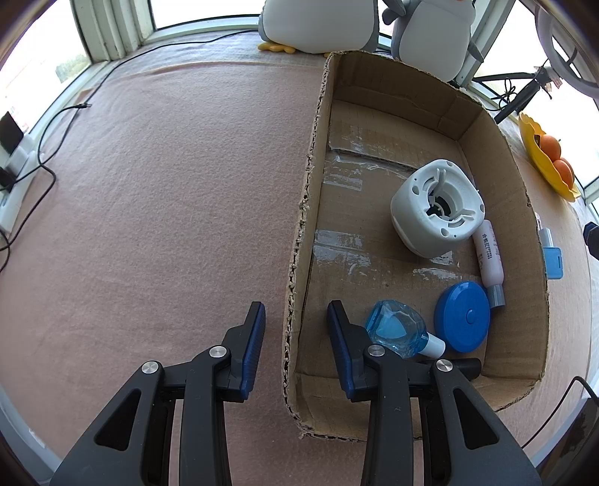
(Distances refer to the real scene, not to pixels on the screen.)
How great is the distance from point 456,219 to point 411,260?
0.147ft

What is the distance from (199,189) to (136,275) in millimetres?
78

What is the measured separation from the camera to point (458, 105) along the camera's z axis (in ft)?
0.523

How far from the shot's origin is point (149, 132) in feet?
0.576

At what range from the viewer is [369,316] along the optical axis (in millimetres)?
126

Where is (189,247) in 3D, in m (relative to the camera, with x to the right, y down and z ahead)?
(-0.069, -0.001, 0.143)

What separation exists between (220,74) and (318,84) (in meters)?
0.121

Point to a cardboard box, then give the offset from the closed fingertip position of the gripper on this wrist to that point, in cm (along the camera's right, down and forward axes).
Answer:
(307, 194), offset (0.5, -5.6, -4.0)

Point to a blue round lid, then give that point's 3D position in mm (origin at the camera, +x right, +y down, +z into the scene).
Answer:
[464,316], at (112, 45, 118)

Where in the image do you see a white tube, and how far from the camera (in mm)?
(488, 258), 132 mm

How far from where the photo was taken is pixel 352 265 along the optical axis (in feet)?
0.465

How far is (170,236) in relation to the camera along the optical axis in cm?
14.4

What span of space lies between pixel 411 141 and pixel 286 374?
220 mm

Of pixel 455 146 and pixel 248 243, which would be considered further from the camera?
pixel 455 146

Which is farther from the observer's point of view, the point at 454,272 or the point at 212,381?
the point at 454,272

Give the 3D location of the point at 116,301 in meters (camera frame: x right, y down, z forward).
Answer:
(-0.125, 0.037, 0.126)

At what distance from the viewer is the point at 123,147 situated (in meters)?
0.169

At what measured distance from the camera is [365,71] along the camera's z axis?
164 mm

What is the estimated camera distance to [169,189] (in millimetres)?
156

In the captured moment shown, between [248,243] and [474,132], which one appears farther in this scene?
[474,132]

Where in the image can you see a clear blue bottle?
(397, 329)
